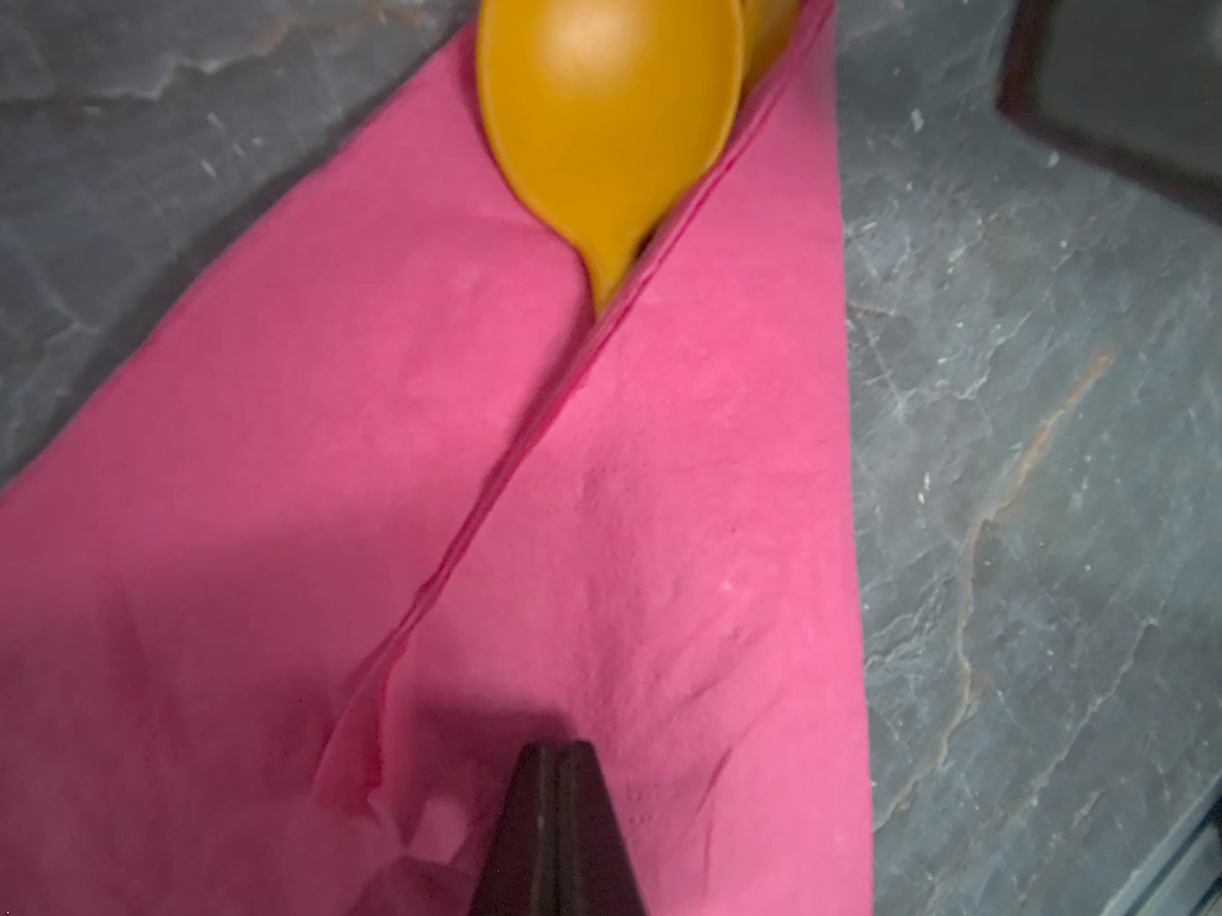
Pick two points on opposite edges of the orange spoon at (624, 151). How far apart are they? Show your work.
Actual size: about 3.7 cm
Edge pixels: (491, 151), (722, 151)
Size in pixels = 722 - 491 = 231 px
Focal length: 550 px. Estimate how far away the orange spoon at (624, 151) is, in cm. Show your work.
Distance = focal length * actual size / size in pixels = 550 * 3.7 / 231 = 8.8 cm
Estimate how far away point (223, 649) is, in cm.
7.5
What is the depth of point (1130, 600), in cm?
17.3
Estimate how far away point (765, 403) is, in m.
0.103
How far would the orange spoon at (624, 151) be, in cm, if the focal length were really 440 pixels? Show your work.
Distance = focal length * actual size / size in pixels = 440 * 3.7 / 231 = 7.0 cm
